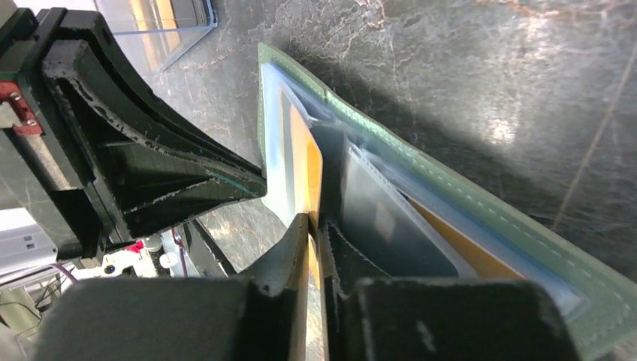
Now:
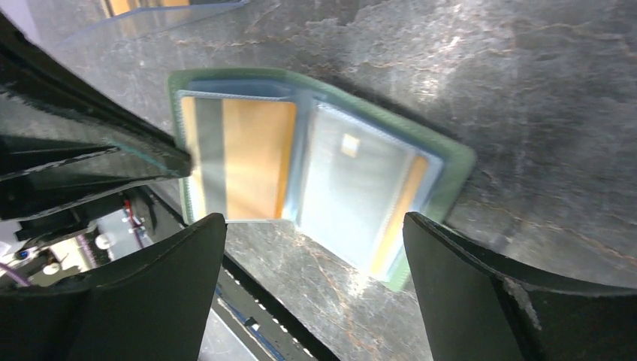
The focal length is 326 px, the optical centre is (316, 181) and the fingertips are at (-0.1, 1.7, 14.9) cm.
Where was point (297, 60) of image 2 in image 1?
[247, 68]
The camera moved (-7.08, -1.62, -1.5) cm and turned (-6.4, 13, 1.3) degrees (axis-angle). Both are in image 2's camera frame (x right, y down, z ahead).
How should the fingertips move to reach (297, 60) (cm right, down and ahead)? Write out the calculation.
Match in image 1: (247, 68)
Lens distortion: small
Corrected for the turn = (247, 68) rotated by (6.4, -13, -1.3) degrees = (155, 17)
Shift in x = 155 - 297 = -142 px
Pixels from centre = 155 - 316 = -161 px
Depth = (focal length * move right - pixels from centre * move ahead) / shift = (326 * (-7.08) - (-161) * (-1.5)) / (-142) = (-2308.08 - 241.5) / (-142) = -2549.58 / (-142) = 18.0 cm
Right of the camera = (x - centre x) * depth / focal length = (297 - 316) * 18.0 / 326 = -1.0 cm
Down from the camera = (y - centre y) * depth / focal length = (60 - 181) * 18.0 / 326 = -6.7 cm
From the fingertips = (right, down, depth) - fingertips = (-1.0, -6.7, 18.0) - (-0.1, 1.7, 14.9) = (-0.9, -8.4, 3.1) cm
Between the fingers? no
